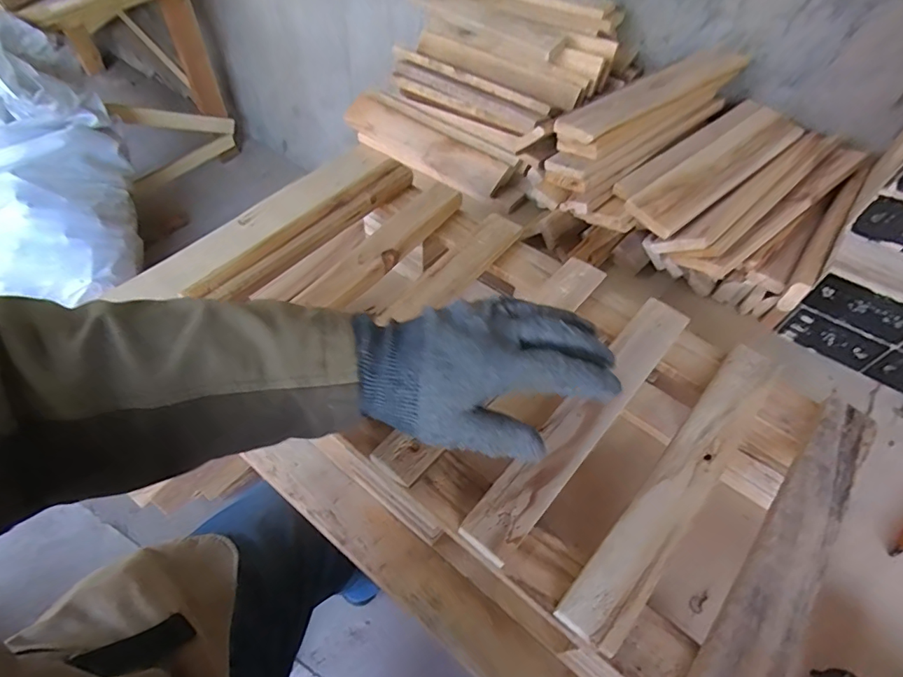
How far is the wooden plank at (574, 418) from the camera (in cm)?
47.4
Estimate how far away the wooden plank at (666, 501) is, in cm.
43.8
